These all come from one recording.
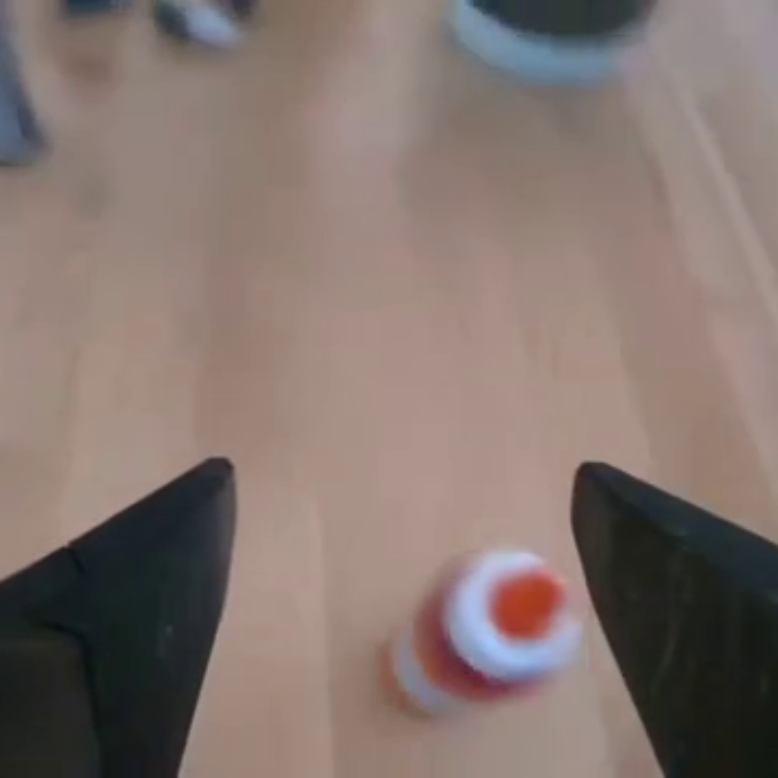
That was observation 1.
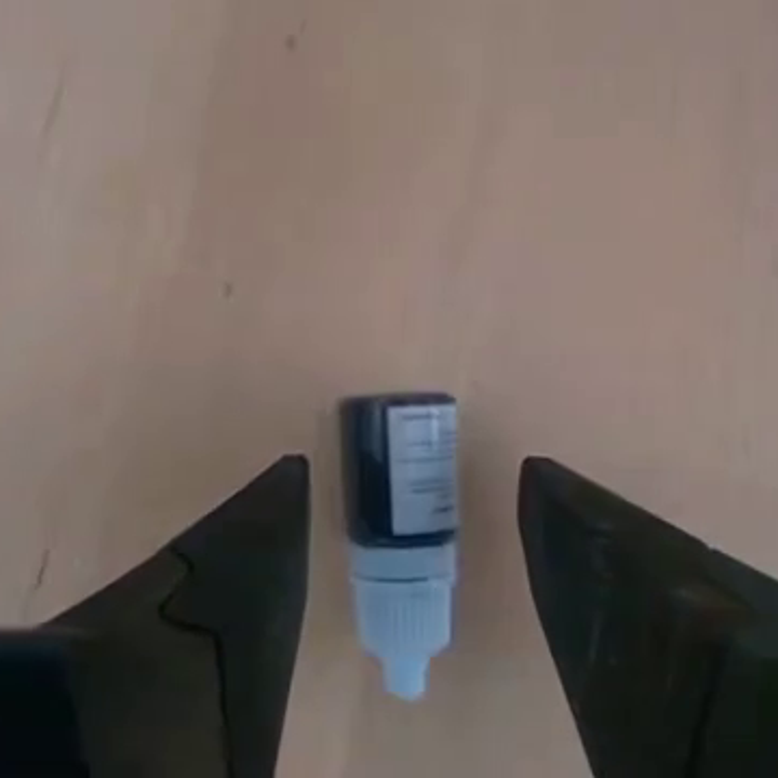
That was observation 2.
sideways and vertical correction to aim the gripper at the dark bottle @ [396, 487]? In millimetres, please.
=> left 2 and up 3
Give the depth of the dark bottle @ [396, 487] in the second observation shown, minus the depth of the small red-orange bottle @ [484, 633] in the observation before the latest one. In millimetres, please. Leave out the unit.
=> -53
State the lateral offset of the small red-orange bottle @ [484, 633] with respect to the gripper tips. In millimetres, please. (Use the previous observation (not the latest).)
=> right 23
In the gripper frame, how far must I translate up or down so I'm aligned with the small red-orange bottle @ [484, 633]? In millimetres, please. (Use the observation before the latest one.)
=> down 55
